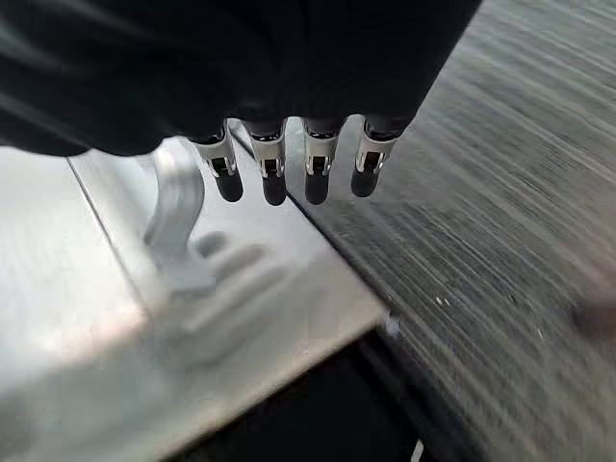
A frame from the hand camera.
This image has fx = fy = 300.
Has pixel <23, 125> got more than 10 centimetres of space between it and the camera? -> no
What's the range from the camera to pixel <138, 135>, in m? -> 0.067 metres
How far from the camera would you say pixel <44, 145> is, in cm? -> 6.7 centimetres
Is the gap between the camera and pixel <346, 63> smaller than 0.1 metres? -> yes
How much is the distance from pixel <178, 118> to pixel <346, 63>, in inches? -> 1.4 inches
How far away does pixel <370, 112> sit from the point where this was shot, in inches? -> 3.0 inches
